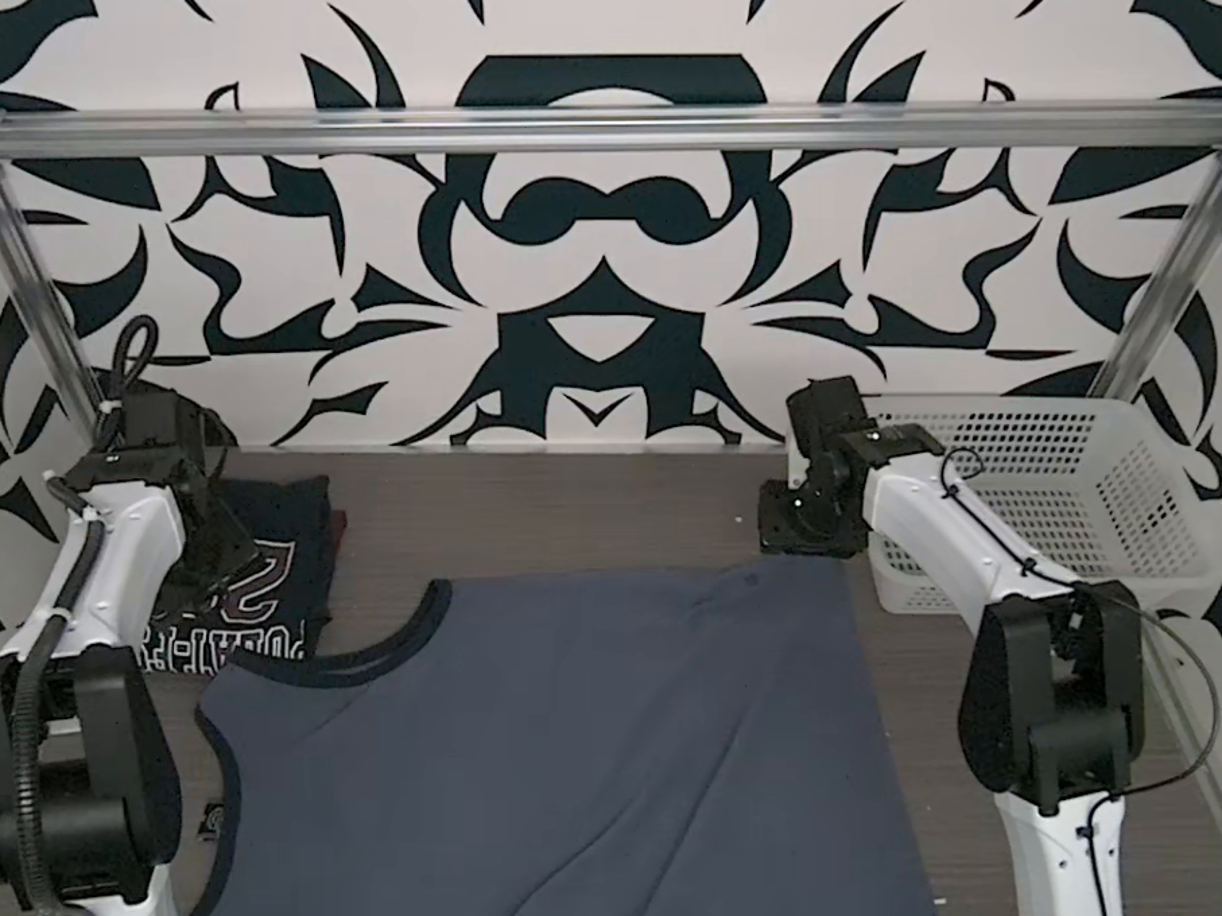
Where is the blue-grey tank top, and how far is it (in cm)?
(690, 808), 92.9 cm
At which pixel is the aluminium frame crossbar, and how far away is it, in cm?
(449, 128), 97.3 cm
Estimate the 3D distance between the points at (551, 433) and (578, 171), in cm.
34.5
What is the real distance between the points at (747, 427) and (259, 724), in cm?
67.2
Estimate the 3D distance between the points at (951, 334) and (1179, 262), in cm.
22.7
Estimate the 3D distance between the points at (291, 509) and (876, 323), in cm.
68.6
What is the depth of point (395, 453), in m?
1.26
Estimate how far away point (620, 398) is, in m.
1.23
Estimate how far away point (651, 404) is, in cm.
123.5
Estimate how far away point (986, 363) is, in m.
1.19
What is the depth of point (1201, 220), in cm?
102.1
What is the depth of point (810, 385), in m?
0.88
